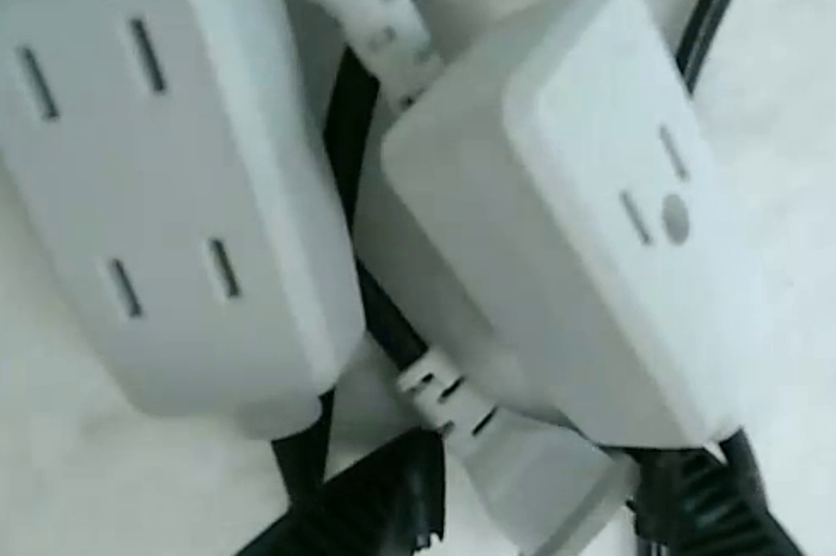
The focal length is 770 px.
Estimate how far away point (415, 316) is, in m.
0.112
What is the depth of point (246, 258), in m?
0.082
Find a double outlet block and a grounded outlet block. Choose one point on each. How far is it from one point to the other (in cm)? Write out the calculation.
Double outlet block: pixel (164, 188), depth ~ 7.9 cm
Grounded outlet block: pixel (577, 207), depth ~ 7.6 cm
Offset in the image plane ~ 4.2 cm
Depth offset = 7.9 - 7.6 = 0.3 cm
Total distance = sqrt(offset in the image plane**2 + depth offset**2) = sqrt(4.2**2 + 0.3**2) = 4.2 cm
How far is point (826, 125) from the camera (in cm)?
11.1
